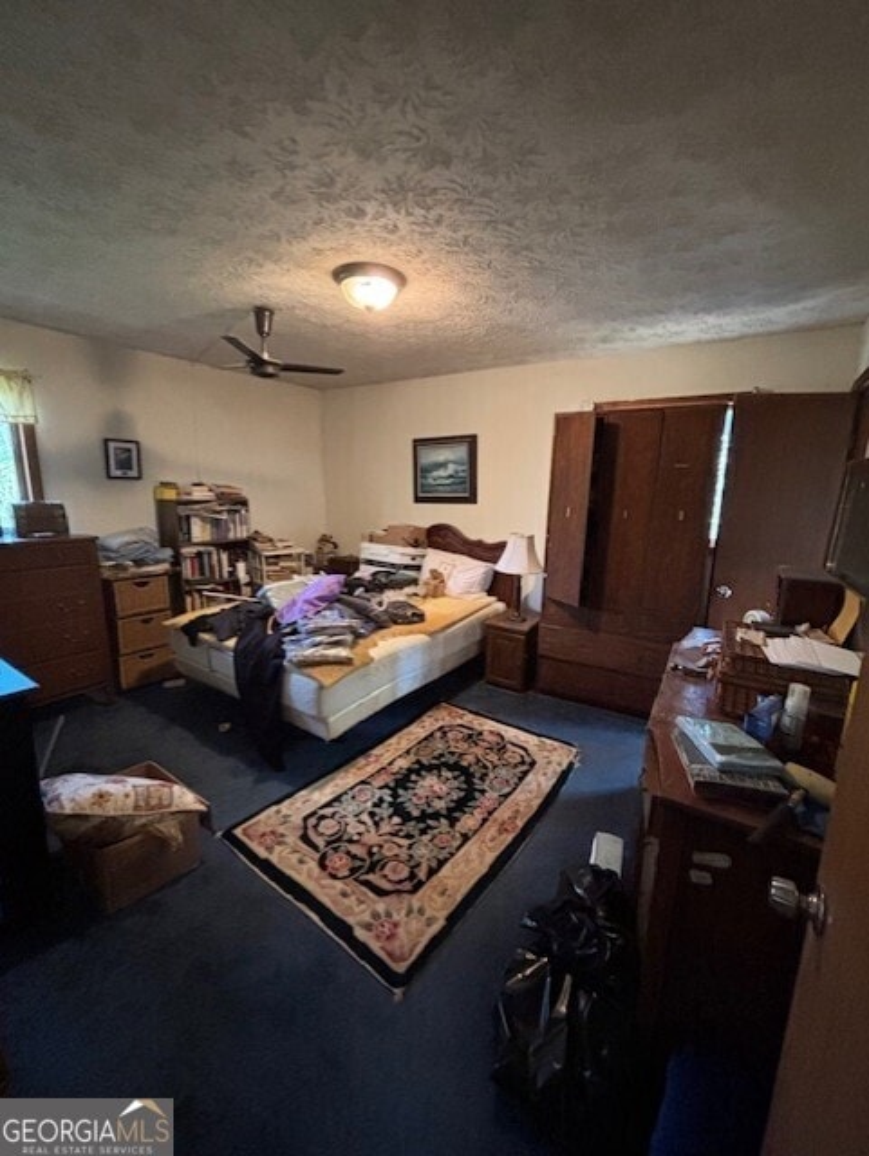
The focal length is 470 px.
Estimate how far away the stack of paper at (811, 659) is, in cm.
145.3
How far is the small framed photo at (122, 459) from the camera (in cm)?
355.2
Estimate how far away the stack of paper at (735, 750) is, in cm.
119.8
